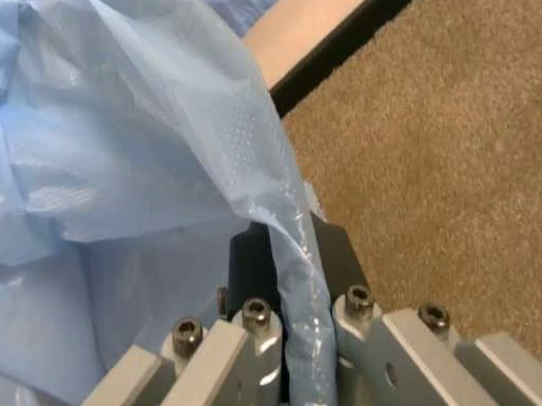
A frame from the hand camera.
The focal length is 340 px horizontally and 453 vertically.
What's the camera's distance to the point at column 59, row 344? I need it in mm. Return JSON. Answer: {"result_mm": 169}
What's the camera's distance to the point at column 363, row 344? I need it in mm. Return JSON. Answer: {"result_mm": 86}
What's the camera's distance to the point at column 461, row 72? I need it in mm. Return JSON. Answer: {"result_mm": 448}
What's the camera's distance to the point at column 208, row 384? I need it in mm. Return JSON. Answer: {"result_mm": 65}
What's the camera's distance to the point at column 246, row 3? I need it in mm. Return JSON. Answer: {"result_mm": 389}
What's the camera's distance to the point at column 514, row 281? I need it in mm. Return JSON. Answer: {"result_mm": 347}
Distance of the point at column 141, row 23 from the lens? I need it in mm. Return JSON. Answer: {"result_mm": 104}
